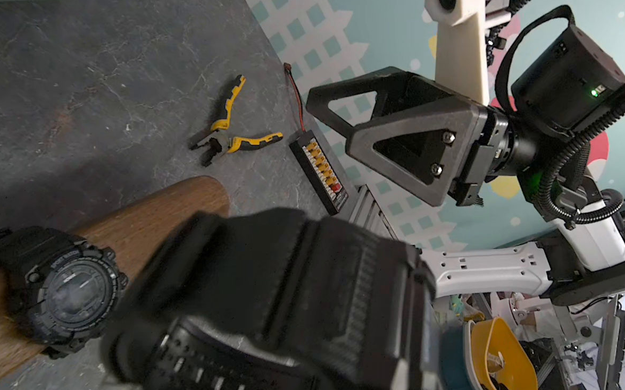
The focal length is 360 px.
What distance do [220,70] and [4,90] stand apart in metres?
0.268

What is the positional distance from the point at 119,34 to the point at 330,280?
1.512 feet

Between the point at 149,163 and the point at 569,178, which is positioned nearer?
the point at 569,178

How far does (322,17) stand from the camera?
694 mm

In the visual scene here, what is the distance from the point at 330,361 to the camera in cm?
6.3

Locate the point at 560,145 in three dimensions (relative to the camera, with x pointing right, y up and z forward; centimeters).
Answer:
(20.0, 3.8, 25.8)

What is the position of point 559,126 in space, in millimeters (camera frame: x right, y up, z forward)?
(193, 51, 249)

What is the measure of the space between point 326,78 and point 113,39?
1.318 ft

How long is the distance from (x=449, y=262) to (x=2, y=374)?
46.6 centimetres

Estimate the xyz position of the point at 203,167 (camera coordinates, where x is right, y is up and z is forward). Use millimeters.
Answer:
(-126, 31, 465)

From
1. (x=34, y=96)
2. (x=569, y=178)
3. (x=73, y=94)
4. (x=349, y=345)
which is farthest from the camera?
(x=73, y=94)

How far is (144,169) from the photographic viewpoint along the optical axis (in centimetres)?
40.1

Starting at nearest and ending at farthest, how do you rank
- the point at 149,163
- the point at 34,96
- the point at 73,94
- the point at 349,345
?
the point at 349,345 < the point at 34,96 < the point at 73,94 < the point at 149,163

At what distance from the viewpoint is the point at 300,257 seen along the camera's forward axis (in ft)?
0.257

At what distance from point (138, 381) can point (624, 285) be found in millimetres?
555

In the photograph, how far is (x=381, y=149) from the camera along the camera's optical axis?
0.220 metres

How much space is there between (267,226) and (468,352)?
816 mm

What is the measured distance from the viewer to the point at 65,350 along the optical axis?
0.724 ft

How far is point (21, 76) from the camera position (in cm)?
34.7

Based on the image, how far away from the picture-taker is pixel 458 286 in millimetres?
500

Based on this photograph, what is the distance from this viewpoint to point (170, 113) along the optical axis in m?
0.456

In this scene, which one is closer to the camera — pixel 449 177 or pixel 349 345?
pixel 349 345
